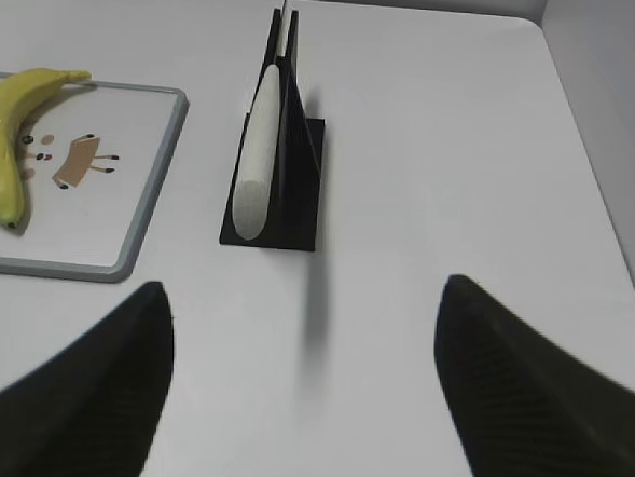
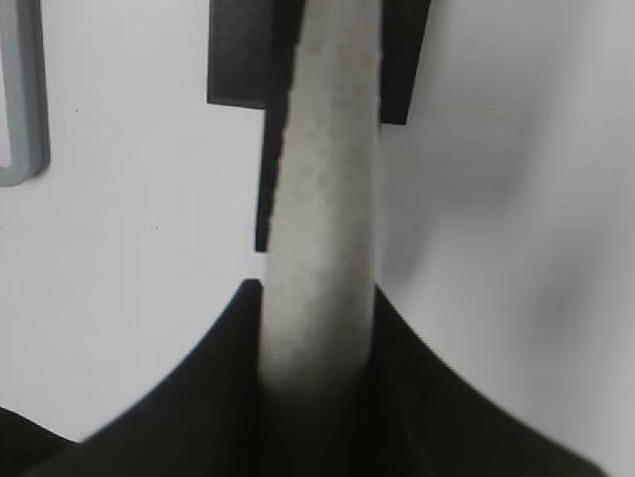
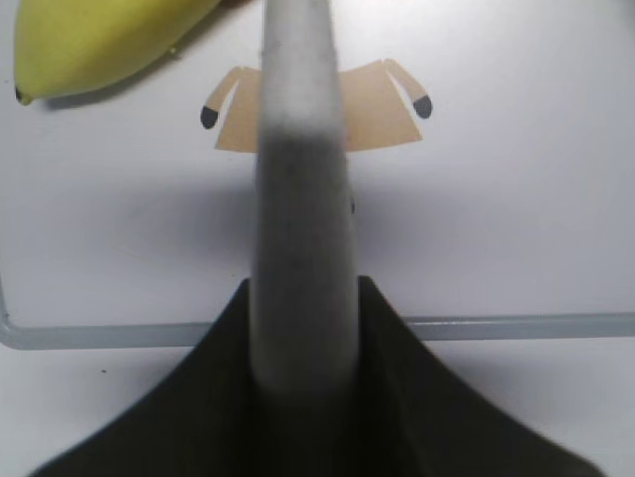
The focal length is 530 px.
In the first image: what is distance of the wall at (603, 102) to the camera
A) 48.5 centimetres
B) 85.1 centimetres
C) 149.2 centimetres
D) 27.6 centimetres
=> A
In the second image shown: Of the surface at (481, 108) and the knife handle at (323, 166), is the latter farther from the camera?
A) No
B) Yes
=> A
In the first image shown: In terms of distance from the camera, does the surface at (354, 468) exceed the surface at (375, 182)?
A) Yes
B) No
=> B
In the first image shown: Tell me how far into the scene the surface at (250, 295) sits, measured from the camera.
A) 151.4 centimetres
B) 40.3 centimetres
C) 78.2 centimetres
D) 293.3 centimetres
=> B
